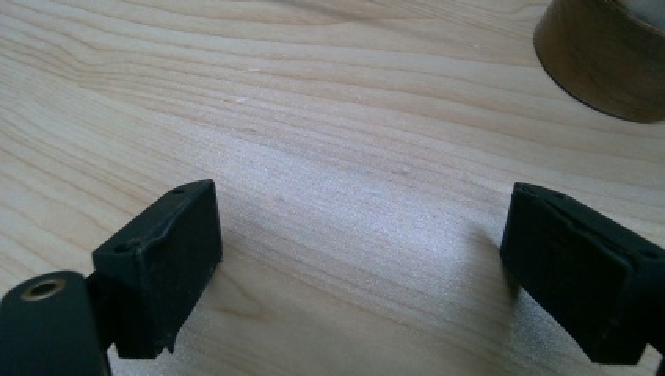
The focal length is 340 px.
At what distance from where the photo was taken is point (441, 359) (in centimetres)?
8.8

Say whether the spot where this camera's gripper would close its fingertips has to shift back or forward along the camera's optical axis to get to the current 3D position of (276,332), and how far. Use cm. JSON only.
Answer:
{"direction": "back", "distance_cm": 2.2}

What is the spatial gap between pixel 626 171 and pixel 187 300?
13.8 cm

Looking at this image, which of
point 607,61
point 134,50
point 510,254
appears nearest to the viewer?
point 510,254

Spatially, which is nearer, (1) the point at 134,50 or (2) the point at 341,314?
(2) the point at 341,314

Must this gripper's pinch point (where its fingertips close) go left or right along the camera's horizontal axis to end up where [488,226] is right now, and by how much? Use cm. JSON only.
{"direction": "right", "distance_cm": 3.9}

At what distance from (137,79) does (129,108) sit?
0.57 inches

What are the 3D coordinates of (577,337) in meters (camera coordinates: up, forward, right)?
(-0.029, 0.065, 0.047)

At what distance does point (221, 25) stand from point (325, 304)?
121mm

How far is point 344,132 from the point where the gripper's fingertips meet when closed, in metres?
0.027

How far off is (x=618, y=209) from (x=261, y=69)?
0.432ft

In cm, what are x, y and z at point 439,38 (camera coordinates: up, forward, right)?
(6.2, 14.0, 4.5)

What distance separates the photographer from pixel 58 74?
0.132 m

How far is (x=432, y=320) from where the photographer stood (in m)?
0.092

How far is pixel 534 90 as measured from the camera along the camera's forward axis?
128mm

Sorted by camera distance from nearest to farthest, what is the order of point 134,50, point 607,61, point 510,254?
point 510,254, point 607,61, point 134,50

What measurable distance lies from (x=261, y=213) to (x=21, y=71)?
116 mm

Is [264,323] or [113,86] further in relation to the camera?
[113,86]

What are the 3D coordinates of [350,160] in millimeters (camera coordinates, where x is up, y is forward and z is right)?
(9, 114, 6)

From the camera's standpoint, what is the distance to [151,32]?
0.142m

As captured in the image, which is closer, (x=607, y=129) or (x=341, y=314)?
(x=341, y=314)

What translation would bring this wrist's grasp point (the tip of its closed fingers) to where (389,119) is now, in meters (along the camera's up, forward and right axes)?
(0.031, 0.009, 0.012)

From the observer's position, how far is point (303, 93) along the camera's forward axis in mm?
127

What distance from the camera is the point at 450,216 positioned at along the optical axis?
0.105m

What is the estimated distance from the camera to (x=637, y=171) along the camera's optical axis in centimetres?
11.3

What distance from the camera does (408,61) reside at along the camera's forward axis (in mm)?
134

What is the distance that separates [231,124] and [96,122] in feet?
0.160
